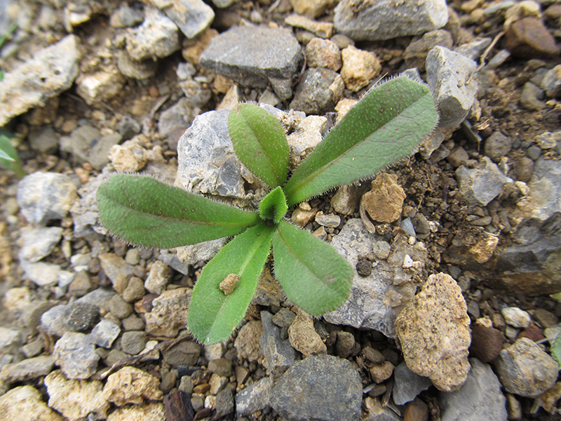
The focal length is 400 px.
ok so the flat gray stone at (255, 57) and the tan rock at (436, 333), which one is further away from the camera in this shot
Answer in JSON. Answer: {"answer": "flat gray stone"}
How long is the tan rock at (436, 333) (cm)? Answer in JSON. Answer: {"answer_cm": 3.1}
I'm about to grab the tan rock at (436, 333). How wide is it (cm)? Answer in JSON. Answer: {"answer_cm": 1.9}
How long is the flat gray stone at (255, 57) at its longest point (cm)? Answer in JSON. Answer: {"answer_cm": 3.4}
Determine the physical width of the green leaf at (165, 213). Measure in cm. Answer in JSON. Answer: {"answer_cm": 1.8}
distance camera the gray rock at (379, 283)
Measure in cm. Answer in JSON. Answer: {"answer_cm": 11.9}
Please estimate the real-world length of the green leaf at (165, 213), taking its longest visible dimension. Measure in cm. Answer in JSON. Answer: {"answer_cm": 4.6}
